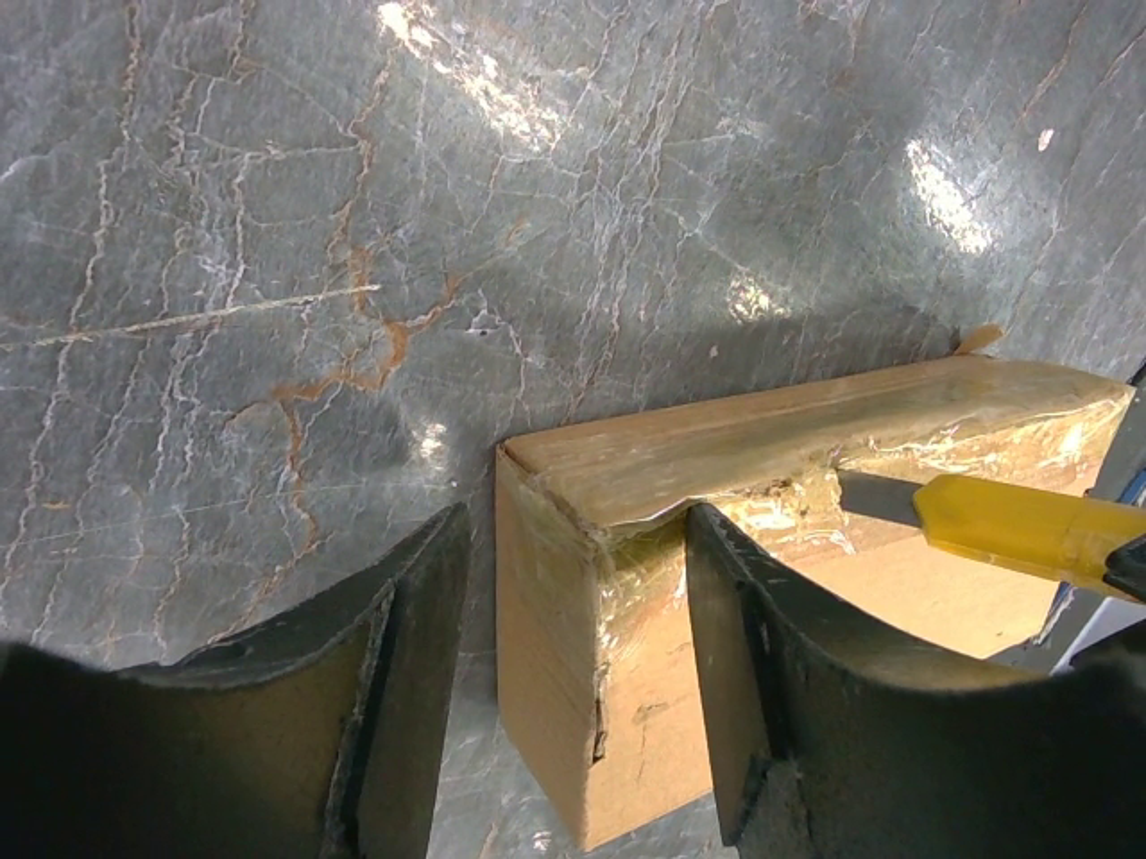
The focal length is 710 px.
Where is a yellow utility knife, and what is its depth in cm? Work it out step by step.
Position in the image: (1035, 532)
Endpoints: (986, 562), (1002, 483)
Apparent size = sqrt((1002 - 986)^2 + (562 - 483)^2) = 81 px
True size ≈ 1.5 cm
Depth = focal length * true size / apparent size = 710 * 1.5 / 81 = 13.1 cm
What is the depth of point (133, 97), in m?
0.12
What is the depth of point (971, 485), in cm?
13.6
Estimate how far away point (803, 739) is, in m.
0.07
